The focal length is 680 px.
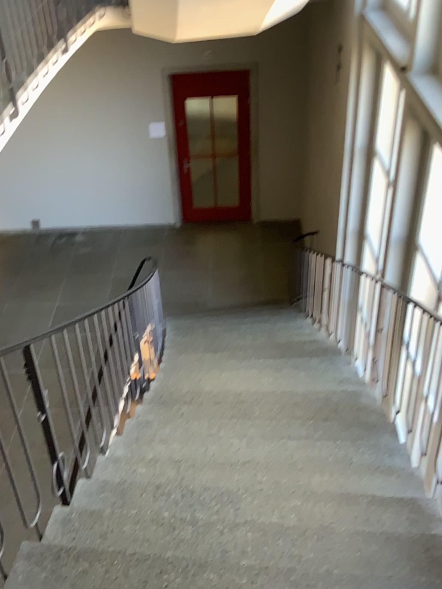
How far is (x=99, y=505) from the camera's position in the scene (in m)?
2.93

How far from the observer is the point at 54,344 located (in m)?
2.81

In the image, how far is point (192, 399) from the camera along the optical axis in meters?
4.41

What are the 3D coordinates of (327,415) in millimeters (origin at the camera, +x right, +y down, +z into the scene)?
(644, 731, 4132)

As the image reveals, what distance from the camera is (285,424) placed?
3966 mm

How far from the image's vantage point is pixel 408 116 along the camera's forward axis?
4.63 meters

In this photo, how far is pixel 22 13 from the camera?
14.5ft

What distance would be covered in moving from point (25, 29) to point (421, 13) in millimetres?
2515

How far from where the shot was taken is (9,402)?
232 centimetres

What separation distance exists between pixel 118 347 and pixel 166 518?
1.39 metres

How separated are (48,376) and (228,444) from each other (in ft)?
4.31

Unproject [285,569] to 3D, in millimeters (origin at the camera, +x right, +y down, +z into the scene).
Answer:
(228, 969, 2394)

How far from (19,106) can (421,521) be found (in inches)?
133

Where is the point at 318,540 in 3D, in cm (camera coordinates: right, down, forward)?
(37, 94, 261)

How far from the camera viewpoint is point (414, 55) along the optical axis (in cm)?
434

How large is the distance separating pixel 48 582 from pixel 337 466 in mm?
1605

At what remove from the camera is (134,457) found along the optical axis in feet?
11.6
